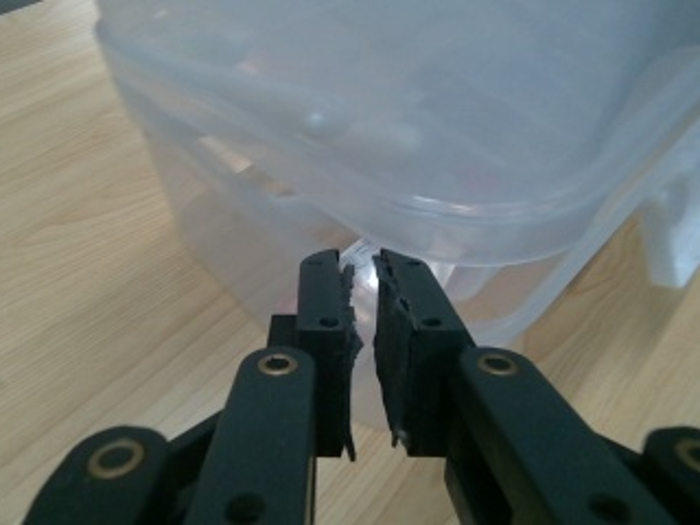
[request] Taking the point at (241, 285) as the reference, how far behind it is the point at (119, 176) in depth? Answer in meters. Tell me briefly.
[reply] Estimated 0.037 m.
[request] Taking the point at (329, 506) as the reference, how far behind it is the point at (71, 215) in depth? Answer in meters. Tell me briefly.
[reply] Estimated 0.069 m.
[request] Let me know the depth of the point at (182, 316). Answer in meters. Tell me briefly.
[reply] About 0.231 m from the camera.
[request] From this vantage point, how far off is the point at (73, 272)? Answer in meters. Tell me briefly.
[reply] Roughly 0.237 m from the viewpoint.
[request] Report the depth value at the point at (677, 381). Answer in meters. Tell me briefly.
[reply] Approximately 0.240 m.
[request] What's the spatial distance between the point at (241, 285) and the point at (329, 506)? Answer in meters. Tell me briefly.
[reply] That's roughly 0.112 m.
